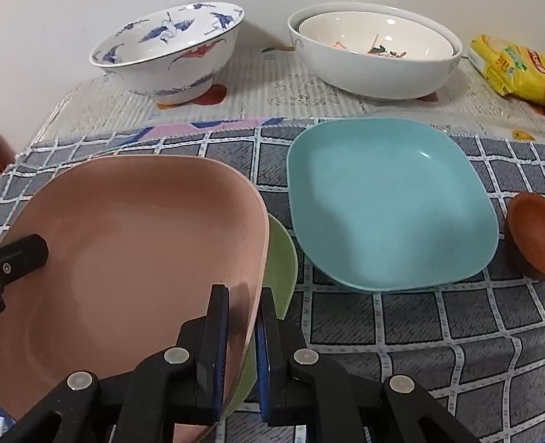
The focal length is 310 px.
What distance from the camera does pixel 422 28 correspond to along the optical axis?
0.997 ft

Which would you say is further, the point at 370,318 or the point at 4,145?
the point at 4,145

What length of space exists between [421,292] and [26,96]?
2.161 feet

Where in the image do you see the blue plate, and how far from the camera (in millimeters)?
(387, 200), 215 millimeters

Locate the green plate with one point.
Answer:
[279,270]

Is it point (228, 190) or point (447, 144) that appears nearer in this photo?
point (228, 190)

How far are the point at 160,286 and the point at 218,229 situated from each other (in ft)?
0.131

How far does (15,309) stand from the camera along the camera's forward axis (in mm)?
120

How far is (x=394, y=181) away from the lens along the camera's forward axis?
0.223m

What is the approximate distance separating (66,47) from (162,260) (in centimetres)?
45.3

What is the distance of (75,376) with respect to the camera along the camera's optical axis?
61mm

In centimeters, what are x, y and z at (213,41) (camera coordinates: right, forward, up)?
(-5.1, 25.0, 16.7)

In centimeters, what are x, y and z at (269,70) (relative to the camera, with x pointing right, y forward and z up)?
(-0.1, 35.2, 18.6)

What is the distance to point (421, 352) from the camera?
0.475 ft

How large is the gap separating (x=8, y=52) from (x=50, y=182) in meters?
0.467

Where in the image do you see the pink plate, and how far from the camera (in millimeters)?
(143, 256), 149 millimeters

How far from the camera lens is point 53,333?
0.129m

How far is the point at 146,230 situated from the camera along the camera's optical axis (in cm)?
15.6

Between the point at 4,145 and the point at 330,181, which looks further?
the point at 4,145

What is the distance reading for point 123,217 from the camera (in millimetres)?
161
